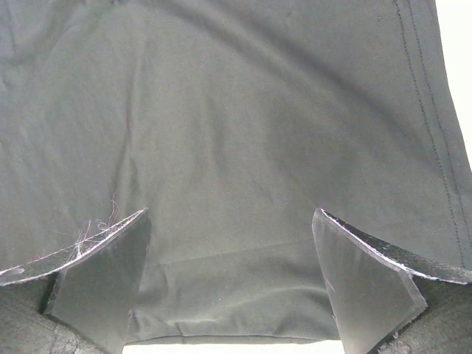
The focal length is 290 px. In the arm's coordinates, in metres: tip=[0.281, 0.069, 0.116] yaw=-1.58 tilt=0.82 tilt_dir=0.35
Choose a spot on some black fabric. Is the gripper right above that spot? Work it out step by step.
Black fabric: pixel (231, 117)
Where the gripper would land: (274, 188)
Offset right in the image ~ -0.038 m
Offset up in the image ~ 0.061 m
Image right, in the arm's axes = (cos(yaw), sin(yaw)) = (cos(-1.58), sin(-1.58)) = (-0.009, -1.000)
Image up, in the arm's axes = (-sin(yaw), cos(yaw)) = (1.000, -0.009)
Move = offset right * image right + offset up * image up = -0.038 * (-0.009, -1.000) + 0.061 * (1.000, -0.009) = (0.061, 0.037) m
New position = tip + move = (0.281, 0.069) + (0.061, 0.037) = (0.342, 0.106) m
Distance to move = sqrt(0.061**2 + 0.037**2) = 0.071 m
Lined up (within 0.02 m)? 0.071 >= 0.02, so no
